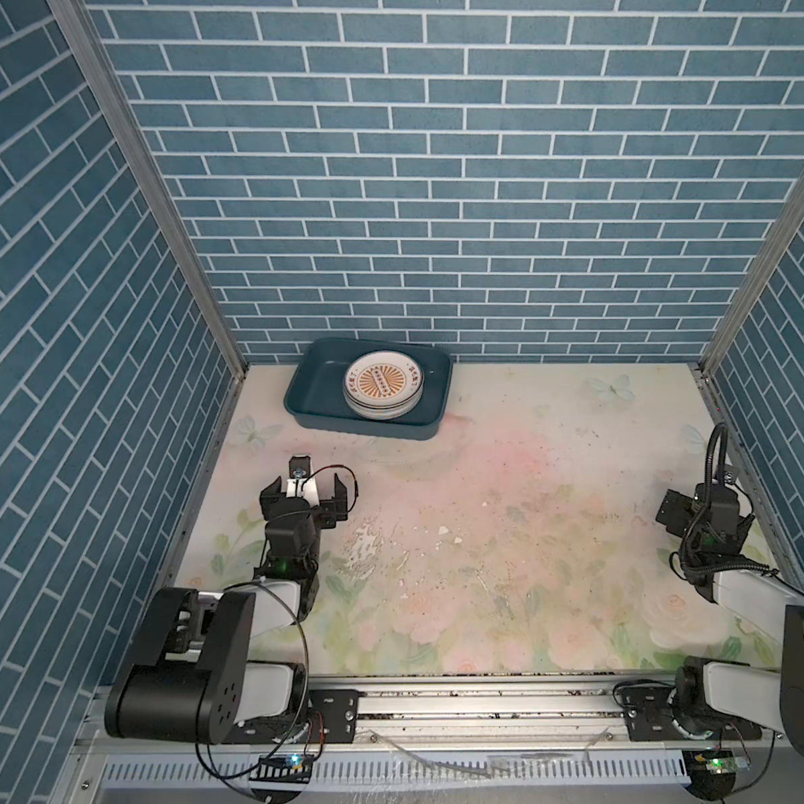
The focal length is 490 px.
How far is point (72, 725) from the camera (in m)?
0.730
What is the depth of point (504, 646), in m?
0.820
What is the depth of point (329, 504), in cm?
82.1
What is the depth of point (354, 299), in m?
1.146
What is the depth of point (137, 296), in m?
0.893
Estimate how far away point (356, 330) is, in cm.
121.6
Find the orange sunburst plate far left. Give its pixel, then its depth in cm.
(380, 384), 113.0 cm
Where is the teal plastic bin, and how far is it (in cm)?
(317, 405), 116.3 cm
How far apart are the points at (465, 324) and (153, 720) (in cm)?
94.8
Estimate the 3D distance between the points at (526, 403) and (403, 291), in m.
0.387
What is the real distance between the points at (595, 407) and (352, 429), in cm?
57.2
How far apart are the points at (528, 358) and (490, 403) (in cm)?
19.2
